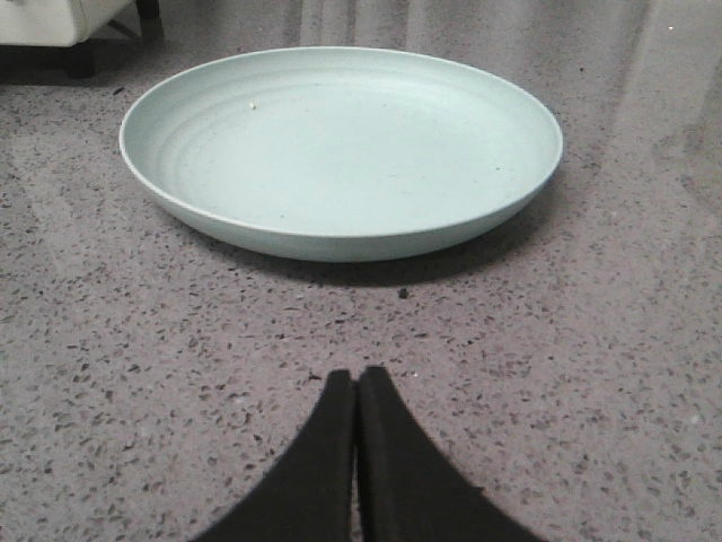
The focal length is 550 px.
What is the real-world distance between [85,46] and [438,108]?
0.223 metres

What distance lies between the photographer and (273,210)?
23.8 cm

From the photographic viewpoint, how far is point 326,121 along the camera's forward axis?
309 mm

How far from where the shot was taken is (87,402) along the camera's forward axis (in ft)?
0.529

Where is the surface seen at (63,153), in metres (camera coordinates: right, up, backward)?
(-0.151, 0.053, -0.279)

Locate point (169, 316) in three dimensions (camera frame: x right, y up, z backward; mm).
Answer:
(-67, -20, -189)

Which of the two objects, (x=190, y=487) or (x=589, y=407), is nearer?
(x=190, y=487)

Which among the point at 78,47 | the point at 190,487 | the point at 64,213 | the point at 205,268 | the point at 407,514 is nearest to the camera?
the point at 407,514

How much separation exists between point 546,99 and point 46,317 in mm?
305

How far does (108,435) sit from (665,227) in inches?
8.98

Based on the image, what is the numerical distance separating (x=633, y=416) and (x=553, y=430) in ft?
0.084

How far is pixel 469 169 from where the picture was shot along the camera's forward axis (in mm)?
270

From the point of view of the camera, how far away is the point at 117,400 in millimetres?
162

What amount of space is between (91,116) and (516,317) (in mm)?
259

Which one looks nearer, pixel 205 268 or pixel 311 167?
pixel 205 268

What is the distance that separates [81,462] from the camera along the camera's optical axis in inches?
5.76

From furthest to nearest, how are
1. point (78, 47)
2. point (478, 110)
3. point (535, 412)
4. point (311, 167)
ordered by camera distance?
point (78, 47)
point (478, 110)
point (311, 167)
point (535, 412)

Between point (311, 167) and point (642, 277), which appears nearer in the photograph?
point (642, 277)

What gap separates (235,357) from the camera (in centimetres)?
17.6

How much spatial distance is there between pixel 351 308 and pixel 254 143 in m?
0.129

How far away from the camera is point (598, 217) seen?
0.811ft

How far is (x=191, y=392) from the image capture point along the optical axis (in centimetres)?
16.5

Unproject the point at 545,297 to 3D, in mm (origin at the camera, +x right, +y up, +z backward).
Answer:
(66, -14, -203)
